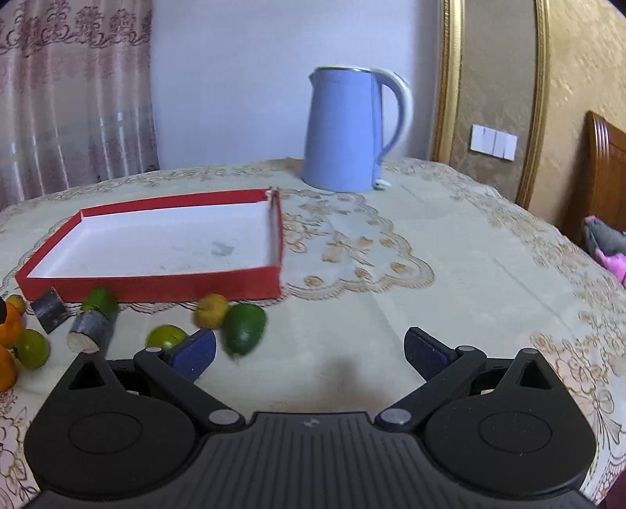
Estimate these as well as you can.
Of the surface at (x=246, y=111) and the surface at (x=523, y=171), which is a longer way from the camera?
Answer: the surface at (x=246, y=111)
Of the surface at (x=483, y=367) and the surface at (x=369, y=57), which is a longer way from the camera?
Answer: the surface at (x=369, y=57)
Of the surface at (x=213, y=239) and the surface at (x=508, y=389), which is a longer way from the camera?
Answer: the surface at (x=213, y=239)
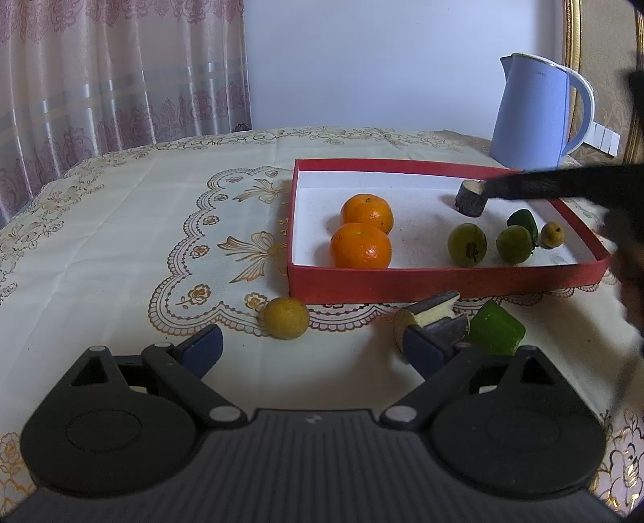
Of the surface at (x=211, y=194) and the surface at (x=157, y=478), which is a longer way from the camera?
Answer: the surface at (x=211, y=194)
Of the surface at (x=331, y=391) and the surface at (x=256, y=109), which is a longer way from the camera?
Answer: the surface at (x=256, y=109)
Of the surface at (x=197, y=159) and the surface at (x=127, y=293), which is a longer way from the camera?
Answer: the surface at (x=197, y=159)
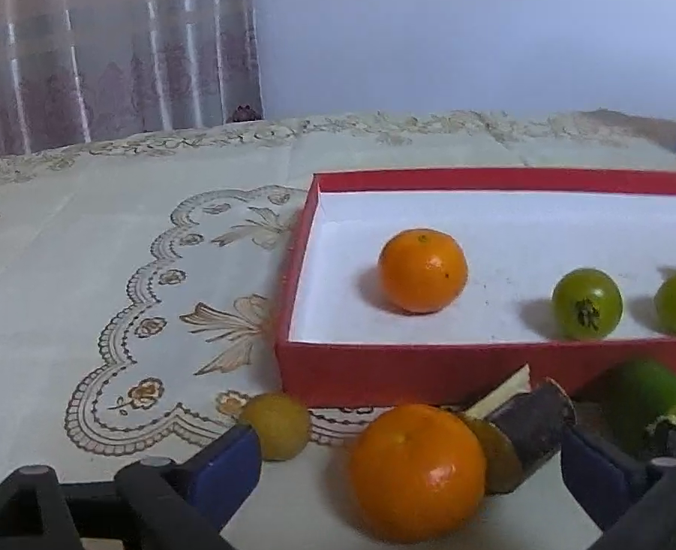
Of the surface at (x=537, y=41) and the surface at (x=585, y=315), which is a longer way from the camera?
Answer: the surface at (x=537, y=41)
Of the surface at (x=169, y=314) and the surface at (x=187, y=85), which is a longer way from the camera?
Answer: the surface at (x=187, y=85)
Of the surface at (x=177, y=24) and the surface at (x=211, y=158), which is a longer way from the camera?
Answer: the surface at (x=177, y=24)
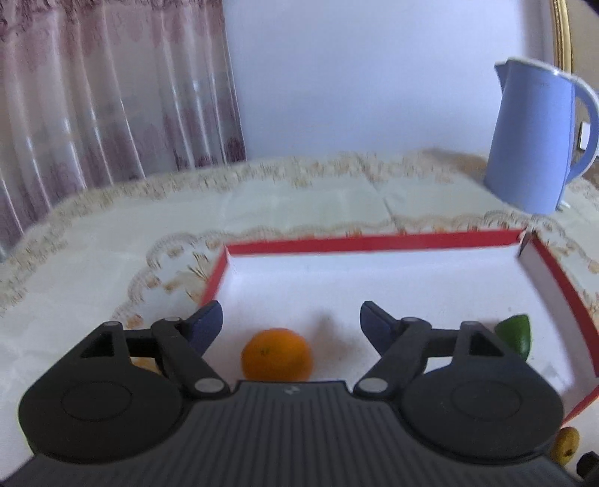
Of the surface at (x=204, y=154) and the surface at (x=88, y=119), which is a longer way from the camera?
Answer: the surface at (x=204, y=154)
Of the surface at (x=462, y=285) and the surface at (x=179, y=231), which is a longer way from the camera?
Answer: the surface at (x=179, y=231)
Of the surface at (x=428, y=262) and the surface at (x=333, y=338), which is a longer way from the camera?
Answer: the surface at (x=428, y=262)
